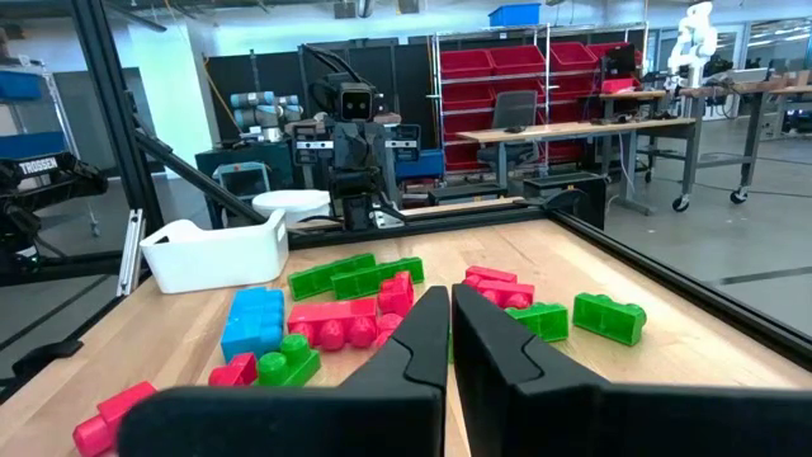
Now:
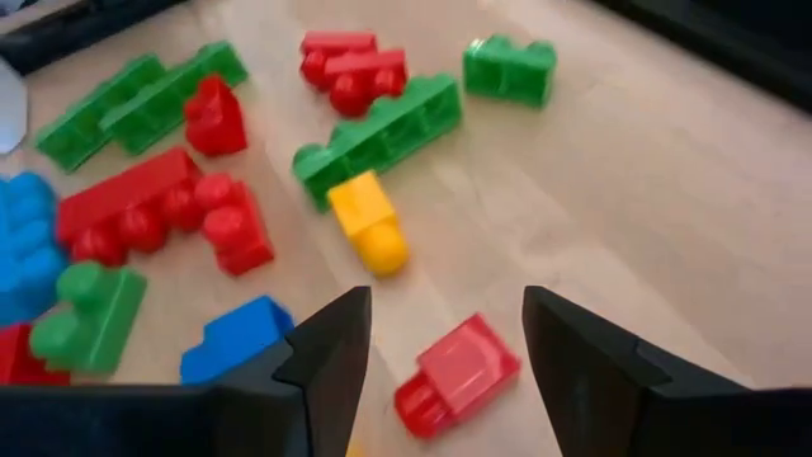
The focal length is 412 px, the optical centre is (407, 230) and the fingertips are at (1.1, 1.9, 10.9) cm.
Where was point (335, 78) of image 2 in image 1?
[484, 290]
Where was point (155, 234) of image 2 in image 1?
[340, 339]
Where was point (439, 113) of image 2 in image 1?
[551, 329]
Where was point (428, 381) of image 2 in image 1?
out of view
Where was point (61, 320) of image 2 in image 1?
[278, 357]
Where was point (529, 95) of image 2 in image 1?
[621, 334]
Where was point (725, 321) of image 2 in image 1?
out of view
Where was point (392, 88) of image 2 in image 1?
[521, 304]
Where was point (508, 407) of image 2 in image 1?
out of view
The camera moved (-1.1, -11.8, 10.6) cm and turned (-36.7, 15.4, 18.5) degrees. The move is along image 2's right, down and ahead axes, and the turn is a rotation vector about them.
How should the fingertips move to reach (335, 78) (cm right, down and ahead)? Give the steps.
Match in image 1: (484, 290)
Lens distortion: small
Corrected for the turn = (484, 290) rotated by (36.7, -15.4, -18.5) degrees = (342, -1)
Shift in y = -1 - 78 = -79 px
Pixels from centre = -1 - 230 = -231 px
Depth = (focal length × move down - pixels from centre × move ahead) / shift = (412 × (-11.8) - (-231) × 10.6) / (-79) = (-4861.6 - (-2448.6)) / (-79) = -2413 / (-79) = 30.5 cm
Right of the camera = (x - centre x) × depth / focal length = (335 - 407) × 30.5 / 412 = -5.3 cm
Down from the camera = (y - centre y) × depth / focal length = (78 - 230) × 30.5 / 412 = -11.3 cm
From the fingertips = (right, down, depth) - fingertips = (-5.3, -11.3, 30.5) - (1.1, 1.9, 10.9) = (-6.4, -13.2, 19.6) cm
Is that point where the fingertips would close? no
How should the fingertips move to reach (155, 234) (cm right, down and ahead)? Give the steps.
Match in image 1: (340, 339)
Lens distortion: small
Corrected for the turn = (340, 339) rotated by (36.7, -15.4, -18.5) degrees = (210, 104)
Shift in y = 104 - 234 = -130 px
Pixels from centre = 104 - 230 = -126 px
Depth = (focal length × move down - pixels from centre × move ahead) / shift = (412 × (-11.8) - (-126) × 10.6) / (-130) = (-4861.6 - (-1335.6)) / (-130) = -3526 / (-130) = 27.1 cm
Right of the camera ≈ -16.8 cm
Down from the camera ≈ 0.3 cm
From the fingertips = (right, down, depth) - fingertips = (-16.8, 0.3, 27.1) - (1.1, 1.9, 10.9) = (-17.9, -1.6, 16.2) cm
Is that point where the fingertips would close? no
